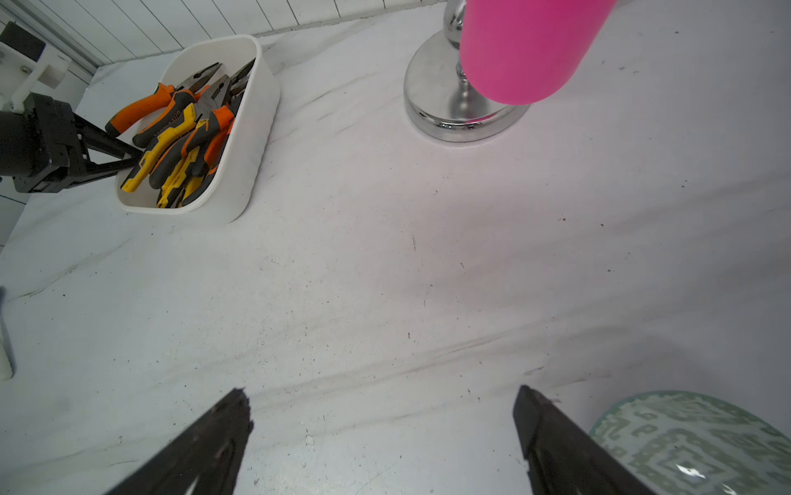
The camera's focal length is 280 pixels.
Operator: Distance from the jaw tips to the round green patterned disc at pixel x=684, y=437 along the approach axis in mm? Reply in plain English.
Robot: Roughly 48 millimetres ahead of the tips.
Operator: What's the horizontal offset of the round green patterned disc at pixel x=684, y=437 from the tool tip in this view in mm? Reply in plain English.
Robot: For the round green patterned disc at pixel x=684, y=437: 193 millimetres to the right.
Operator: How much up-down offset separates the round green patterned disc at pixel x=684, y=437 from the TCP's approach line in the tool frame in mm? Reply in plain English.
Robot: Just 94 millimetres down.
